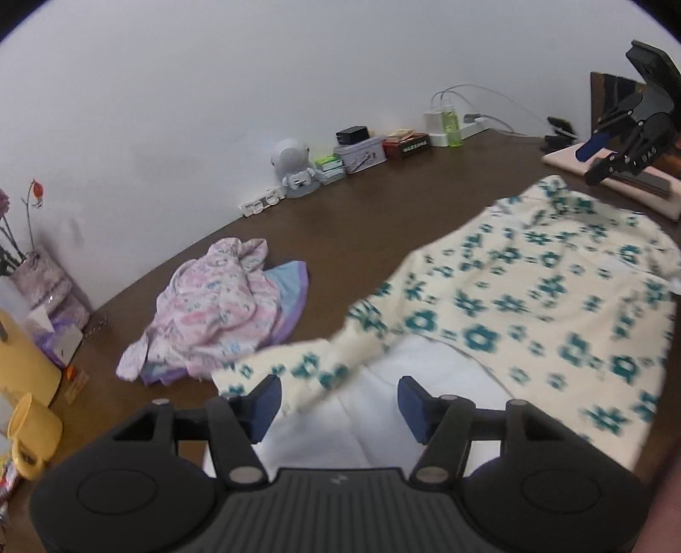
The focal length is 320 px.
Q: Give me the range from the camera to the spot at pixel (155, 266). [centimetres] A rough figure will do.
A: Around 65 centimetres.
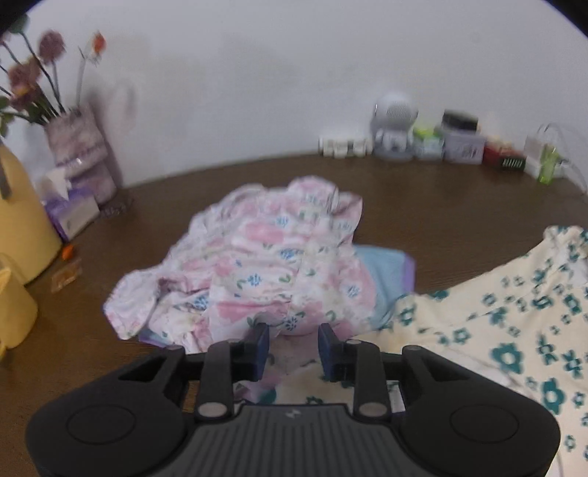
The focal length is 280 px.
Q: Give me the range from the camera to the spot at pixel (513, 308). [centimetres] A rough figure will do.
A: Around 20 centimetres.
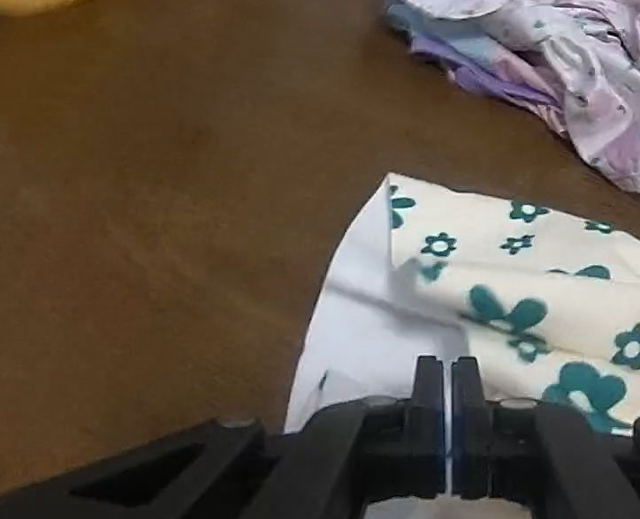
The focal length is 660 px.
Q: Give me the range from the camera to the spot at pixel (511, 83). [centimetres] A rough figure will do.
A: Around 35 centimetres.
